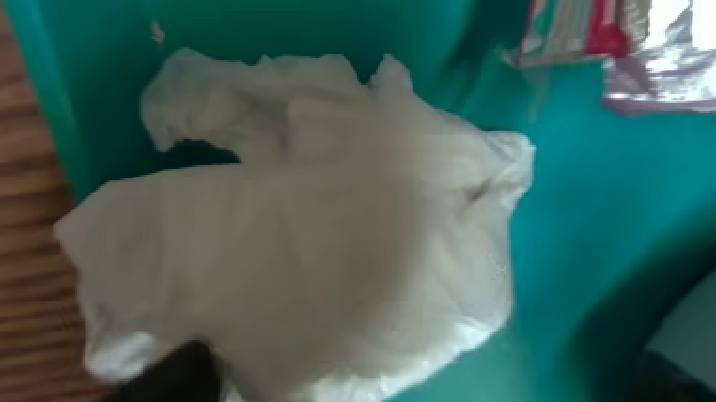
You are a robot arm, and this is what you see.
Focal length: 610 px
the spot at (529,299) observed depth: 13.0 cm
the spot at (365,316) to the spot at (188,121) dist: 4.6 cm
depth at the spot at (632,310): 13.0 cm
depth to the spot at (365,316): 9.0 cm
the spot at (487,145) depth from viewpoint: 9.8 cm
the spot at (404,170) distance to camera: 9.2 cm
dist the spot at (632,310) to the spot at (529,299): 2.4 cm
